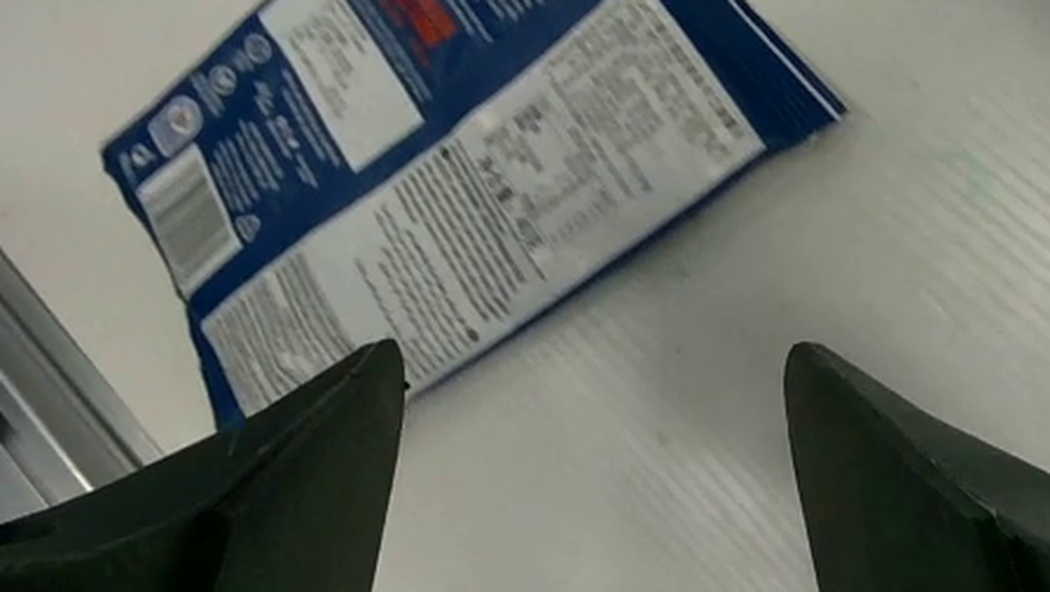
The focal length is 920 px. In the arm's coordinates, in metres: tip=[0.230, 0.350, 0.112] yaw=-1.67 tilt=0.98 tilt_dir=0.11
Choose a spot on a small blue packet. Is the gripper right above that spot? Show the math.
Small blue packet: at (513, 76)
Where the gripper would land: (703, 350)
Gap right in the picture ≈ -0.049 m
Gap up in the picture ≈ 0.075 m
Picture right, in the arm's axes = (cos(yaw), sin(yaw)) = (cos(-1.67), sin(-1.67)) = (-0.099, -0.995)
Picture up, in the arm's axes = (-sin(yaw), cos(yaw)) = (0.995, -0.099)
Move = gap right × picture right + gap up × picture up = -0.049 × (-0.099, -0.995) + 0.075 × (0.995, -0.099) = (0.079, 0.041) m
New position = tip + move = (0.230, 0.350) + (0.079, 0.041) = (0.309, 0.391) m
Length of the move = √(0.079² + 0.041²) = 0.089 m
Lined up (within 0.02 m)? 0.089 ≥ 0.02, so no
